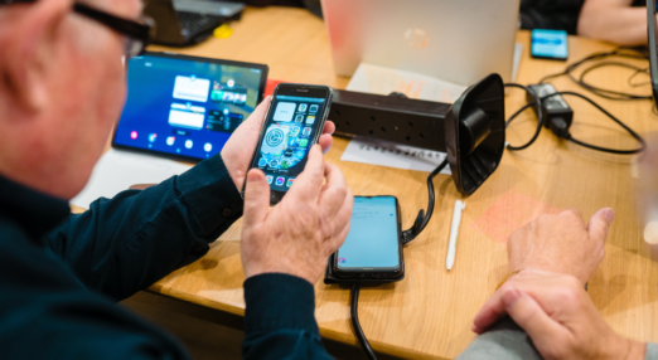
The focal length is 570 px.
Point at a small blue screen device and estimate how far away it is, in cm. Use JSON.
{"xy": [372, 238], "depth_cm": 67.1}
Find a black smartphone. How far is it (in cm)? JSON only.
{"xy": [290, 134], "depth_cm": 70.1}
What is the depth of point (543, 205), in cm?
72.3
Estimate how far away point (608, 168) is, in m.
0.771
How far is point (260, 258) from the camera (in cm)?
57.5
